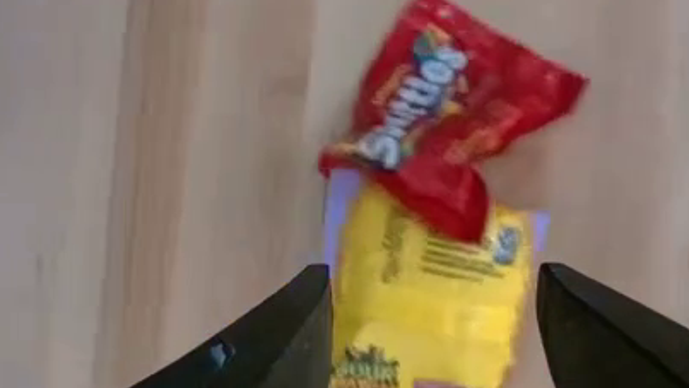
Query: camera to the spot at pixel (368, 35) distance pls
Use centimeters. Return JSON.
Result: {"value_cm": 20.7}
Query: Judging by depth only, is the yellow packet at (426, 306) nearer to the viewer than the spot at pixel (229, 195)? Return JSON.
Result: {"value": true}
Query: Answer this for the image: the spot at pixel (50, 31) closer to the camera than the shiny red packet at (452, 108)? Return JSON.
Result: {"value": false}
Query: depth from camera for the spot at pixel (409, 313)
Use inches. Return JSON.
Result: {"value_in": 7.0}
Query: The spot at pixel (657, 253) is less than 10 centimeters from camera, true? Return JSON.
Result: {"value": false}
